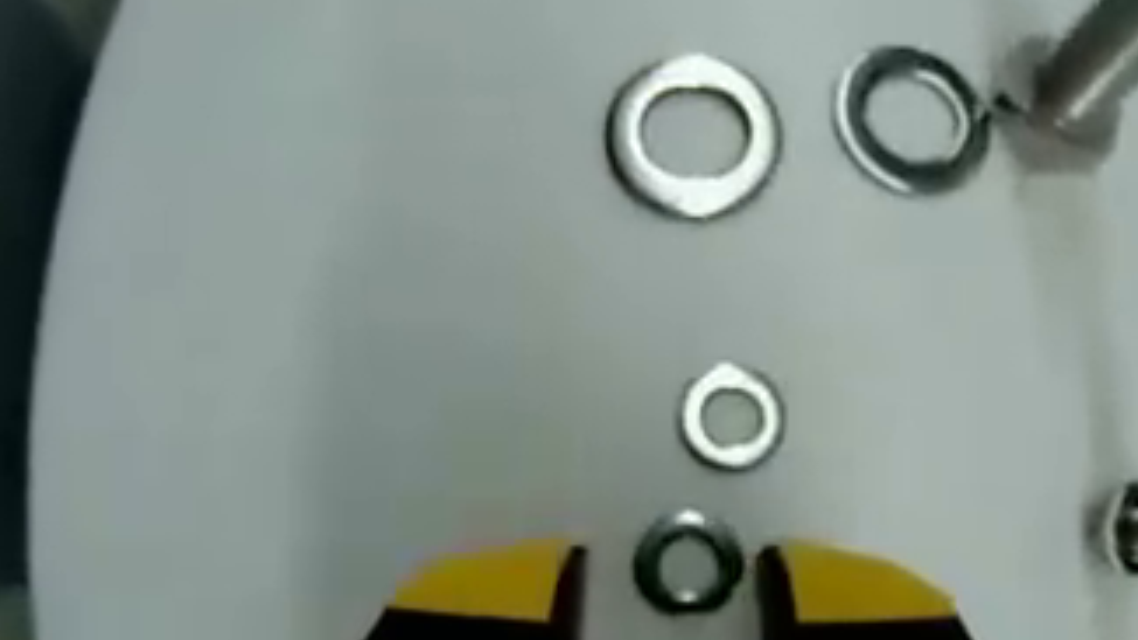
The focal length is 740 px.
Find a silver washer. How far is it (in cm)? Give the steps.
Location: (684, 194)
Edge pixels: (635, 78), (751, 194)
Size in the image = sqrt((751 - 635)^2 + (194 - 78)^2) = 164 px
True size ≈ 3.4 cm
Distance from the camera = focal length * true size / size in the image = 740 * 3.4 / 164 = 15.3 cm
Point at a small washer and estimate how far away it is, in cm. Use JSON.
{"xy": [684, 526], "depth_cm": 12.3}
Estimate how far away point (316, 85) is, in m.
0.155
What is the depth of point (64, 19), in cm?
16.9
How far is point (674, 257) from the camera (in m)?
0.141
